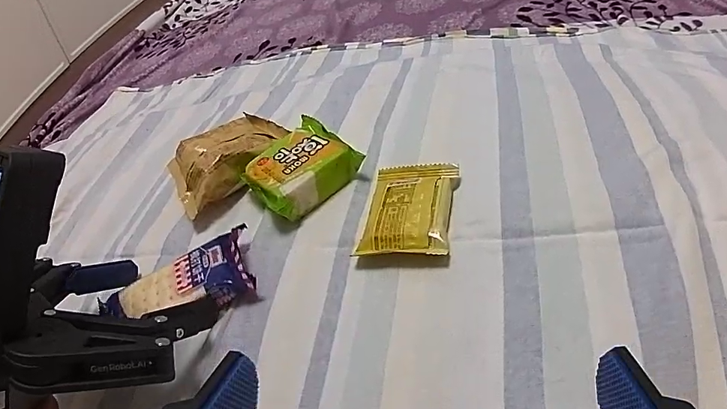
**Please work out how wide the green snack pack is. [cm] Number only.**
6.8

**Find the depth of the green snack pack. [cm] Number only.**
29.6

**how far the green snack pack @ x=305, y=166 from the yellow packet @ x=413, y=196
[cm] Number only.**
8.0

